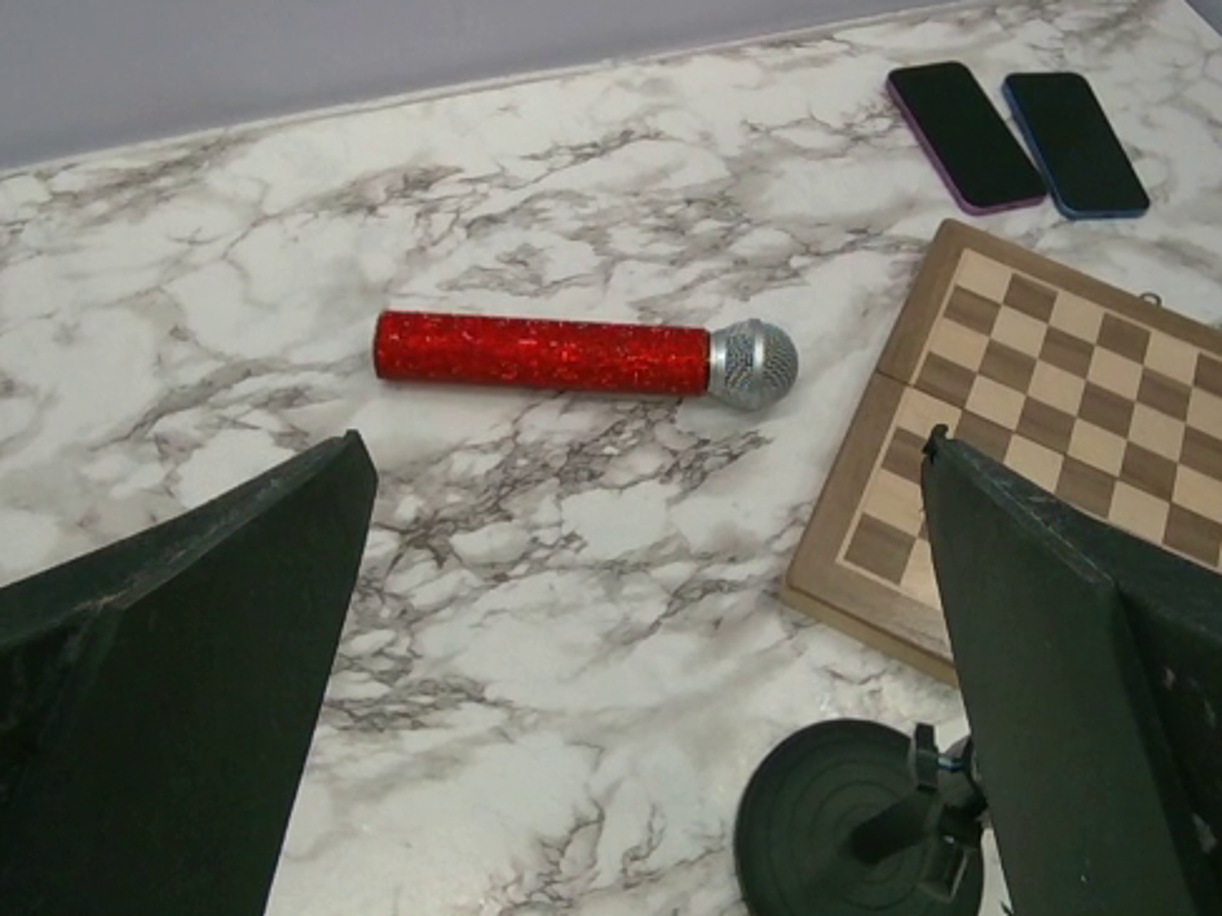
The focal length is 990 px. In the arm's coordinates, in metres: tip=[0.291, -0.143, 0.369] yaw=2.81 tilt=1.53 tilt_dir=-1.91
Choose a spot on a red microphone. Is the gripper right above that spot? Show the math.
Red microphone: at (743, 365)
Going straight down, the gripper lands at: (581, 872)
Gap right in the image ≈ 0.072 m
Gap up in the image ≈ 0.242 m
Image right, in the arm's axes = (cos(yaw), sin(yaw)) = (cos(2.81), sin(2.81)) = (-0.946, 0.326)
Image up, in the arm's axes = (-sin(yaw), cos(yaw)) = (-0.326, -0.946)
Move = gap right × image right + gap up × image up = 0.072 × (-0.946, 0.326) + 0.242 × (-0.326, -0.946) = (-0.147, -0.205) m
New position = tip + move = (0.291, -0.143) + (-0.147, -0.205) = (0.144, -0.348) m
Length of the move = √((-0.147)² + (-0.205)²) = 0.252 m
Lined up (within 0.02 m)? 0.252 ≥ 0.02, so no
